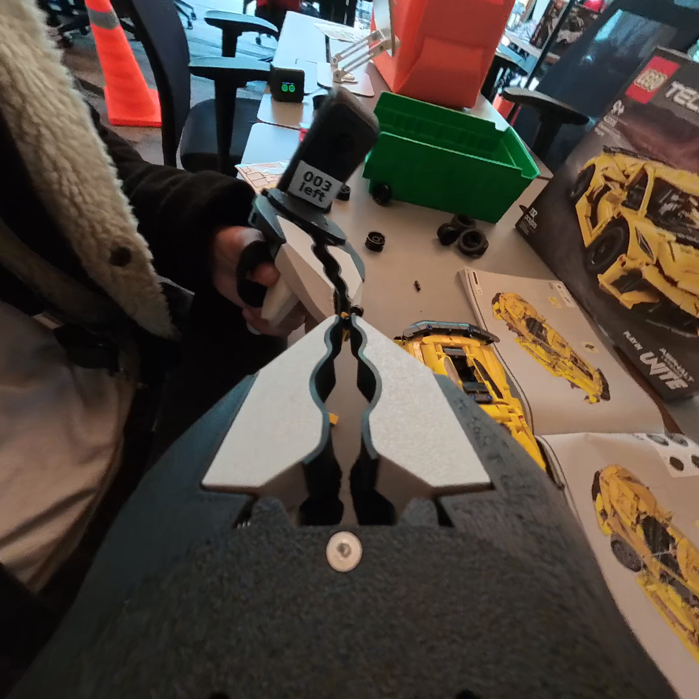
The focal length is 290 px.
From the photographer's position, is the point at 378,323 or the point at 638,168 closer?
the point at 378,323

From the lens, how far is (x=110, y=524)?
0.771ft

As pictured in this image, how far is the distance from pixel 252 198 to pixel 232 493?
0.299 m

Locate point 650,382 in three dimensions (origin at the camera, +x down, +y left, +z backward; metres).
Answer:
(0.046, -0.414, -0.404)

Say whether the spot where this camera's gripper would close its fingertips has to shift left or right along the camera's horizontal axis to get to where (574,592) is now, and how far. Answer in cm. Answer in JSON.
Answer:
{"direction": "right", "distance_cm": 3.8}

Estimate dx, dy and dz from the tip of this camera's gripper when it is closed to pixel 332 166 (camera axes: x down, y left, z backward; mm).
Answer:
(-131, 13, -82)

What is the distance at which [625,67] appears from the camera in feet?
2.769

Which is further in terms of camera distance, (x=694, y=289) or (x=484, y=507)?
(x=694, y=289)

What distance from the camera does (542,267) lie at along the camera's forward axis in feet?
1.719

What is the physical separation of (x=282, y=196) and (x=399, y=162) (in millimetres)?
354

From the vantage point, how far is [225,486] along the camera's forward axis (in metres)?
0.064

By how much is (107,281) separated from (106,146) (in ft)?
0.591

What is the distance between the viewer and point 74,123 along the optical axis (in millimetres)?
167

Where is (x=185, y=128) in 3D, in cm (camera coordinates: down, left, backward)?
(-76.7, 56.9, -101.7)

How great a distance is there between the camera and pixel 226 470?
0.219 ft

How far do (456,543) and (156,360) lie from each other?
12.68 inches

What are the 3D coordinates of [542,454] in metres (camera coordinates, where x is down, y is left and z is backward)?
(0.111, -0.206, -0.312)

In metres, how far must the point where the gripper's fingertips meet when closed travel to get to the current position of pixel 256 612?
0.122

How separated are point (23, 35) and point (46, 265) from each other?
4.96 inches

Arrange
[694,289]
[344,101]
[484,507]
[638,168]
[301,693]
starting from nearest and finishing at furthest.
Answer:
1. [301,693]
2. [484,507]
3. [344,101]
4. [694,289]
5. [638,168]

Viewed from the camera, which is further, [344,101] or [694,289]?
[694,289]

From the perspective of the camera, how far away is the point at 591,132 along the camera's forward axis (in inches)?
17.72

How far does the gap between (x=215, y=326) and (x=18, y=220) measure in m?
0.147

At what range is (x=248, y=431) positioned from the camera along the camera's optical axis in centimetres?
7.6

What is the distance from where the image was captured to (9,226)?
17.4cm

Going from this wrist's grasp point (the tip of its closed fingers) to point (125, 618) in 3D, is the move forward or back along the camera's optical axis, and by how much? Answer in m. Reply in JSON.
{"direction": "back", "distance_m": 0.110}

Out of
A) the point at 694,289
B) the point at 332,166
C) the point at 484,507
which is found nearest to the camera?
the point at 484,507
